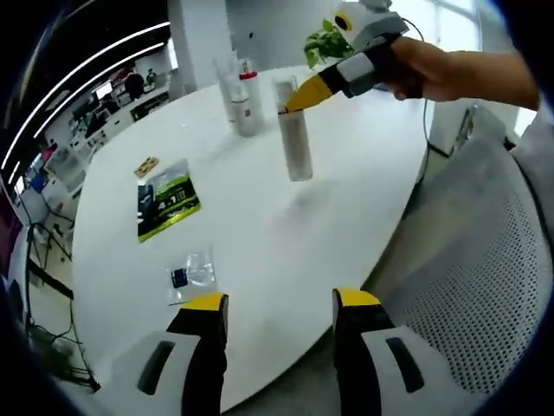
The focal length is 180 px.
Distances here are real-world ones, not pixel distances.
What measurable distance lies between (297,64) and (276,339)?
3.000 m

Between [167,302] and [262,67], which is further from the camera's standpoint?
[262,67]

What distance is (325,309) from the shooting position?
151mm

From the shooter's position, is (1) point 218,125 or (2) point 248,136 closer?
(2) point 248,136

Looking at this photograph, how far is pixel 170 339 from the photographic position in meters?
0.051

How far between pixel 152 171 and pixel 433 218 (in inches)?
20.78

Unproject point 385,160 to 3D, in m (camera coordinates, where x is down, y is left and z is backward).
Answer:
(-0.086, -0.191, -0.286)

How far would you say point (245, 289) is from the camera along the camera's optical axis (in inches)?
6.71

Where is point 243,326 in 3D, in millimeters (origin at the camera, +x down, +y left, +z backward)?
(112, 35, -146)

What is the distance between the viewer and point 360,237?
0.648 ft

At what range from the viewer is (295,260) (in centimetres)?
18.7

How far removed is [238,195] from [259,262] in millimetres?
105

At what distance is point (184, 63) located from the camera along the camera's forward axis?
5.964 ft

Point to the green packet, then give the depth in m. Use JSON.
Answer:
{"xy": [166, 198], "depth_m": 0.258}

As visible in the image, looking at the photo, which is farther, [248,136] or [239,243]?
[248,136]

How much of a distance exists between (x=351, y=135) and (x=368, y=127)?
0.074 meters

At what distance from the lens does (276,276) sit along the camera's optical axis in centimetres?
17.8

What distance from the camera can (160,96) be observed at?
1758mm
